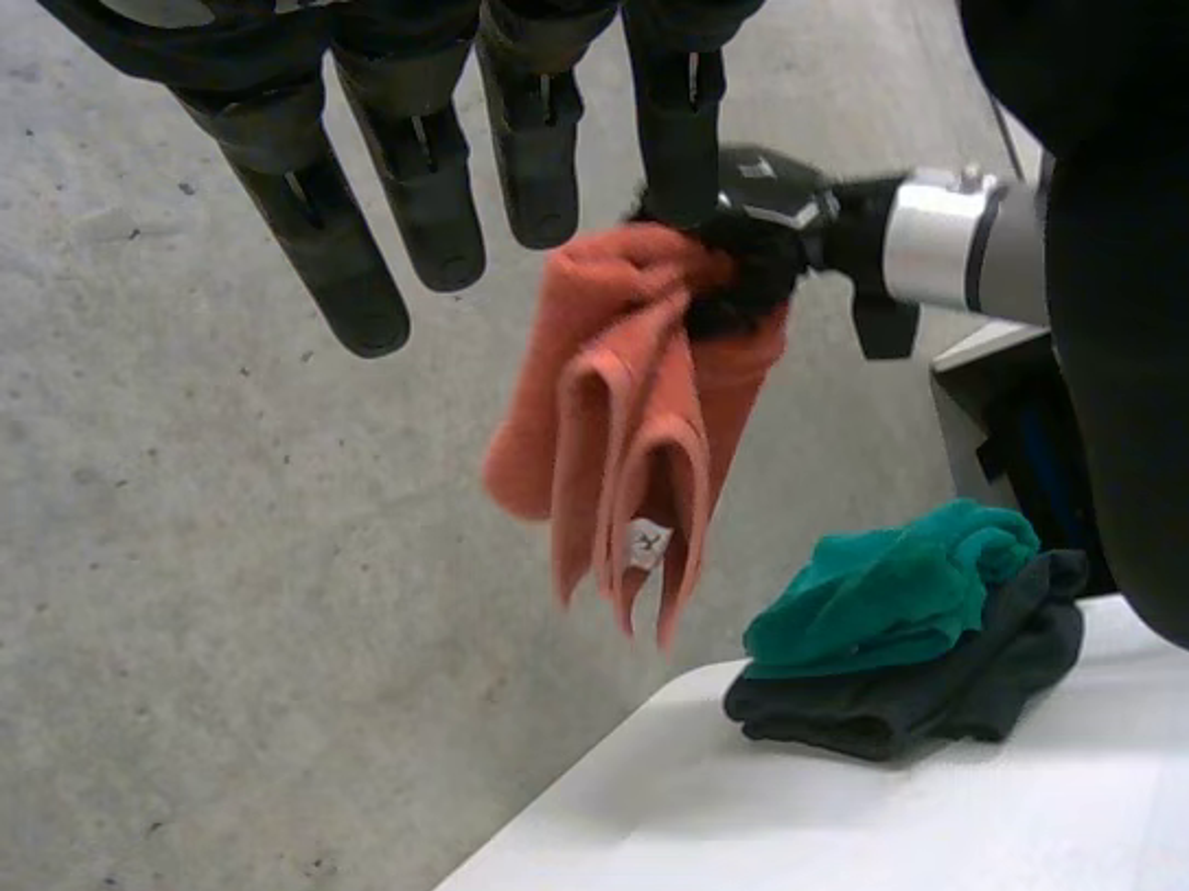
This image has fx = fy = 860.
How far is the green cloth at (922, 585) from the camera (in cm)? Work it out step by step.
Physical size ~ 22.8 cm
Edges: (745, 635), (1034, 555)
Apparent size = sqrt((1034 - 745)**2 + (635 - 555)**2) = 300 px
Distance from the camera = focal length * physical size / apparent size = 860 * 22.8 / 300 = 65.4 cm
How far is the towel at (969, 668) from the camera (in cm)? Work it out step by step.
Physical size ~ 23.0 cm
Edges: (792, 741), (1082, 623)
Apparent size = sqrt((1082 - 792)**2 + (741 - 623)**2) = 313 px
Distance from the camera = focal length * physical size / apparent size = 860 * 23.0 / 313 = 63.2 cm
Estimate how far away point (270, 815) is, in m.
0.629
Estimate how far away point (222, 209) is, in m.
0.700
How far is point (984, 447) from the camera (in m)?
1.853
